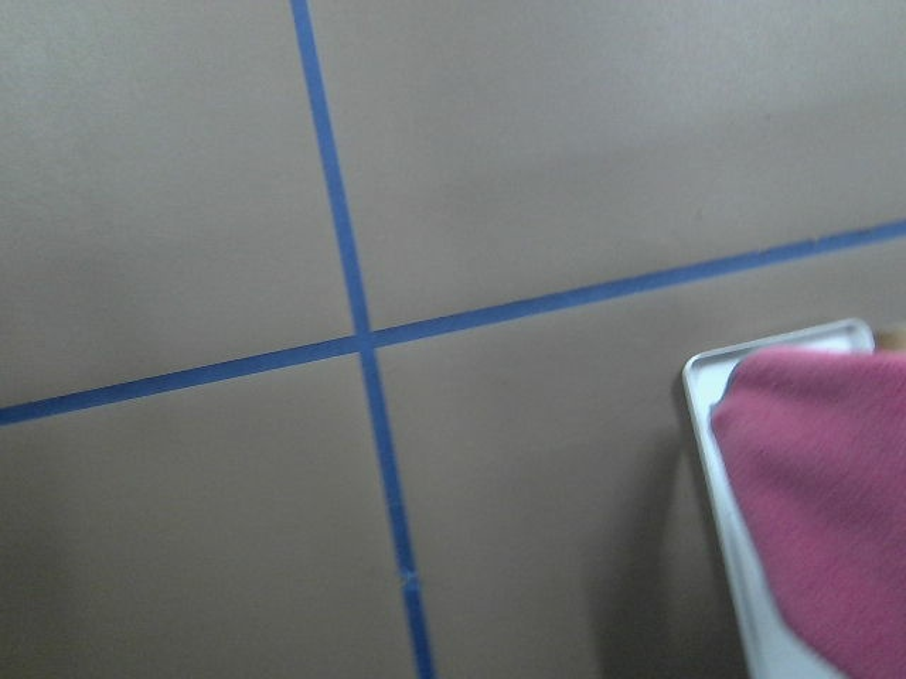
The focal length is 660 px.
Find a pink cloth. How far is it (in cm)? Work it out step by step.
Position in the image: (807, 423)
Endpoints: (809, 351), (809, 642)
Apparent span = 642 - 351 = 291 px
Actual span ~ 12.1 cm
Distance = focal length * actual span / apparent span = 660 * 12.1 / 291 = 27.4 cm
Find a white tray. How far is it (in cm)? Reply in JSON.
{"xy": [775, 651], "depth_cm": 36.2}
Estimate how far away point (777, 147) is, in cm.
39.0
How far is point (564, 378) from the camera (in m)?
0.377
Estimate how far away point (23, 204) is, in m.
0.385
